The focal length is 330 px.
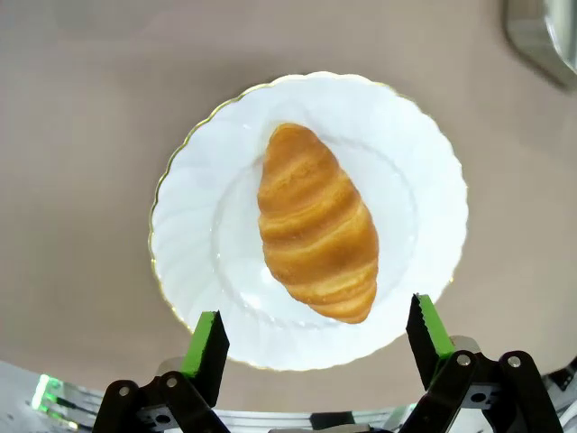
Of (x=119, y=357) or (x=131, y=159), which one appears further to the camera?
(x=119, y=357)

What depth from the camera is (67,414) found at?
1.266 ft

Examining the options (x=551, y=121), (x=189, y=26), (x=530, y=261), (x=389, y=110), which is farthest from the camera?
(x=530, y=261)

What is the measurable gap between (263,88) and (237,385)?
254 millimetres

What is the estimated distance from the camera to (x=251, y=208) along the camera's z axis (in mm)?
205

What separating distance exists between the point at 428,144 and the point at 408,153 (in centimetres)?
1.5

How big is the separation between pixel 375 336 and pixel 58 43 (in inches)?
12.64

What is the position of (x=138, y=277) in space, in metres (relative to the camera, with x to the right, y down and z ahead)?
(-0.109, 0.041, 0.218)

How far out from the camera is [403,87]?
193 mm

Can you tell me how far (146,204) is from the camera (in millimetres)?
198

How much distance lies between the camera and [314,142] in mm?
172

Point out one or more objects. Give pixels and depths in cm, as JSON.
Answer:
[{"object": "bread", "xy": [315, 223], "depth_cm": 17.4}]

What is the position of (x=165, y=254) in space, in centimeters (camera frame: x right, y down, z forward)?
(-7.9, 2.1, 19.9)

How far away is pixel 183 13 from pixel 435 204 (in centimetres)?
20.6

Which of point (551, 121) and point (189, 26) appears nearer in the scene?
point (189, 26)

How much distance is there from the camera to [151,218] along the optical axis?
191mm

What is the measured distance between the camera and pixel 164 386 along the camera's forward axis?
0.293 feet

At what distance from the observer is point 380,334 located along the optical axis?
0.843 ft
